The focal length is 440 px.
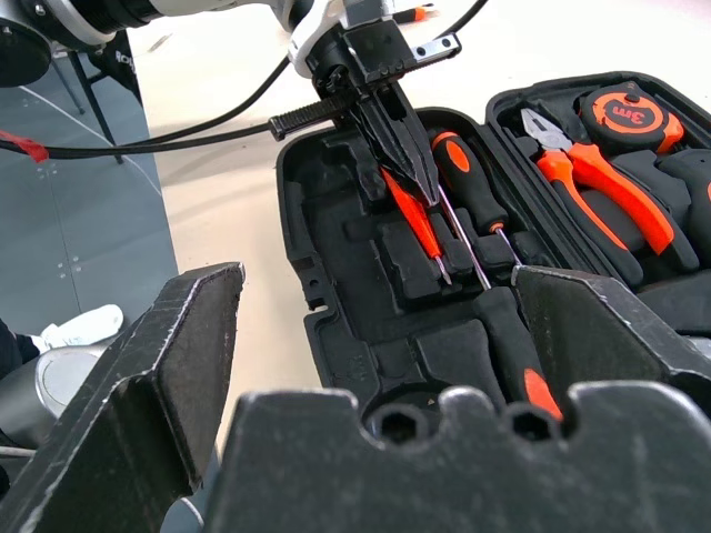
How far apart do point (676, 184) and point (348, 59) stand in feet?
0.68

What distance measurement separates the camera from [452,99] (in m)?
0.36

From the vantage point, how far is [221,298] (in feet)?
0.28

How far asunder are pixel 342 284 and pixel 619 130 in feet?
0.69

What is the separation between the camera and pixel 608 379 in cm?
6.9

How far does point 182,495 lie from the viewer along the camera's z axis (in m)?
0.07

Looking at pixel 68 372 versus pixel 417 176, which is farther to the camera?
pixel 68 372

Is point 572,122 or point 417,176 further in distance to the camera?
point 572,122

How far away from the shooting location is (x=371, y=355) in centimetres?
21.1

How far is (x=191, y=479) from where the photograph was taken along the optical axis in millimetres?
67

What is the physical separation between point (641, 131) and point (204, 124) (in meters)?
0.31

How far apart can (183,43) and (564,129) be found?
0.37 meters

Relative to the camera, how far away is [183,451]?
64mm

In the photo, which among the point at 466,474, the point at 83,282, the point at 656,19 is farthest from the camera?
the point at 83,282

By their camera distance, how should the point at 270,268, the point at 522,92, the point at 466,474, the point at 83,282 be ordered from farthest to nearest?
the point at 83,282, the point at 522,92, the point at 270,268, the point at 466,474

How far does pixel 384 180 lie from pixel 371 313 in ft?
0.29

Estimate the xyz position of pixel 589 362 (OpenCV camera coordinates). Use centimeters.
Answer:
(4.0, 1.7, 7.4)

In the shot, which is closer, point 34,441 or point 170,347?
point 170,347

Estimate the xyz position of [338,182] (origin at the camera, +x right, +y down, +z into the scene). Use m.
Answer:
(-0.008, -0.054, 0.298)

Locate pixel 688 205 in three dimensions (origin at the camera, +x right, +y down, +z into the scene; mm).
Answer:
(194, -32, 253)

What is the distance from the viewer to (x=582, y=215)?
9.77 inches

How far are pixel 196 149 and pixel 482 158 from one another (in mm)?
214

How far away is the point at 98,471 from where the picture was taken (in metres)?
0.05
